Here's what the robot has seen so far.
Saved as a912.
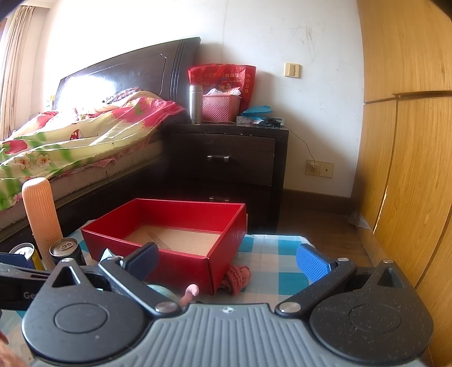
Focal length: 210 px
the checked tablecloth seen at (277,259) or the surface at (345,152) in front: checked tablecloth seen at (277,259)
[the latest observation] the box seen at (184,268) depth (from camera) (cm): 26.9
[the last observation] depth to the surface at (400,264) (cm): 49.8
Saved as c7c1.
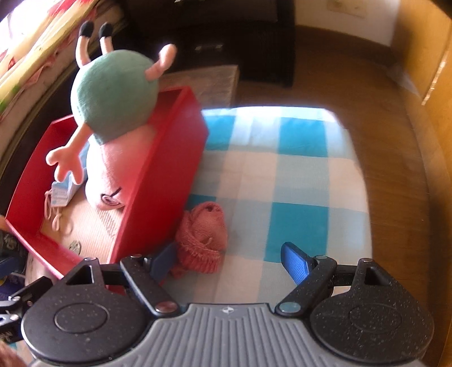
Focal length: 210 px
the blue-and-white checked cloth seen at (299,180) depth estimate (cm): 20.2
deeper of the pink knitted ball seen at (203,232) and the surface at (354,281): pink knitted ball seen at (203,232)
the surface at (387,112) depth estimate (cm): 53.8
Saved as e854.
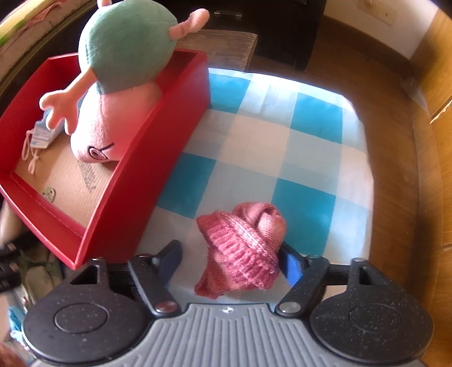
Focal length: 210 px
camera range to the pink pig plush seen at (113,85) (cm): 11.6
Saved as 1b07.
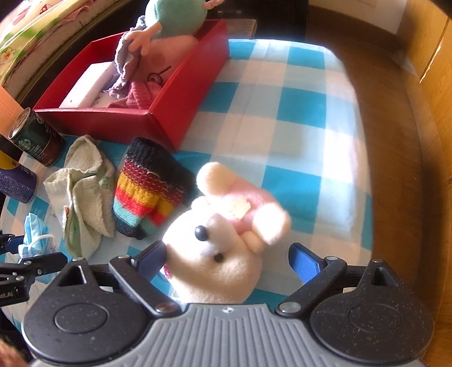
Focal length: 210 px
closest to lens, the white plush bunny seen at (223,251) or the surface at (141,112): white plush bunny seen at (223,251)
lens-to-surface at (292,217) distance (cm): 17.9
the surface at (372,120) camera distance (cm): 50.2
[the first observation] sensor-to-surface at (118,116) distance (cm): 82.0
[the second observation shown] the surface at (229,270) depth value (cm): 18.1
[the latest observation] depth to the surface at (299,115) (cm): 21.3
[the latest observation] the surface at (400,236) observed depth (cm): 38.7
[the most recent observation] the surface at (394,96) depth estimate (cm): 52.9
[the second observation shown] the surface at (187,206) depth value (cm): 21.5
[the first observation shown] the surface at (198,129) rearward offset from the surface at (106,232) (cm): 45.9
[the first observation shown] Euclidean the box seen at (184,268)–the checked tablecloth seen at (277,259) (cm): 20.9
